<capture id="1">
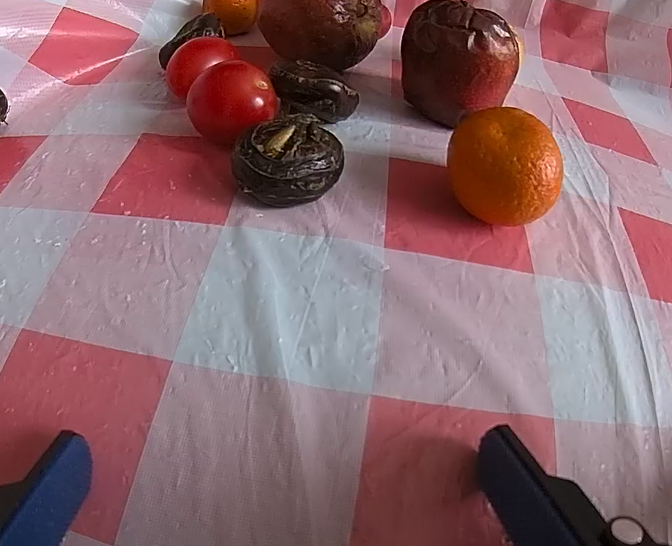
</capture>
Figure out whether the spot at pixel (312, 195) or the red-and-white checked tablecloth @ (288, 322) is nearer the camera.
the red-and-white checked tablecloth @ (288, 322)

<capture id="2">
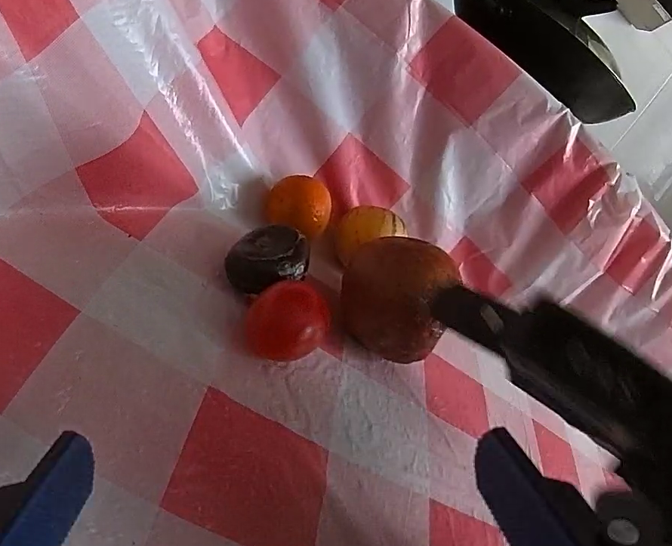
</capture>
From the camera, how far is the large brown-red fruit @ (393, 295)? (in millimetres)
221 millimetres

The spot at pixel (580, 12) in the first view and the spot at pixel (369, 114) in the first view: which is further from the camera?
the spot at pixel (580, 12) in the first view

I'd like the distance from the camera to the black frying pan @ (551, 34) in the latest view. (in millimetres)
433 millimetres

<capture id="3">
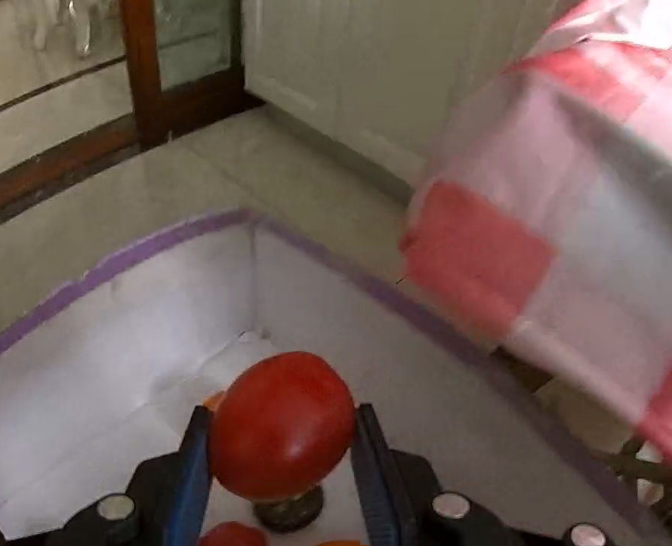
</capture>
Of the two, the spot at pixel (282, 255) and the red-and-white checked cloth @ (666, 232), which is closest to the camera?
the red-and-white checked cloth @ (666, 232)

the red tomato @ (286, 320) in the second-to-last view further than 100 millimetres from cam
yes

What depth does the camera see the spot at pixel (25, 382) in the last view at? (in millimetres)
200 millimetres

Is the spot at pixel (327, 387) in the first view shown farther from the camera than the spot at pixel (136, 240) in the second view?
no

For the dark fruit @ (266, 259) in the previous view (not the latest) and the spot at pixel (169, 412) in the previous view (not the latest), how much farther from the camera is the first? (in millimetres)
64 millimetres

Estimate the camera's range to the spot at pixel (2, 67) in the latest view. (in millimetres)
1646 millimetres

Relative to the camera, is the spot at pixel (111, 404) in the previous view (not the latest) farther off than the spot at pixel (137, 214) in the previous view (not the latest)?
no

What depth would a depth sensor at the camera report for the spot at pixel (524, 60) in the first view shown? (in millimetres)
294 millimetres

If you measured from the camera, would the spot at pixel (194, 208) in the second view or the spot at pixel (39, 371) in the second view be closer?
the spot at pixel (39, 371) in the second view

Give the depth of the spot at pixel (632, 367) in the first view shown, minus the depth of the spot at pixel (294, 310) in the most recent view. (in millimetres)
-150 millimetres

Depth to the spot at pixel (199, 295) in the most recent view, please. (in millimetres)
276 millimetres

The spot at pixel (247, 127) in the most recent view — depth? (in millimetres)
1390 millimetres

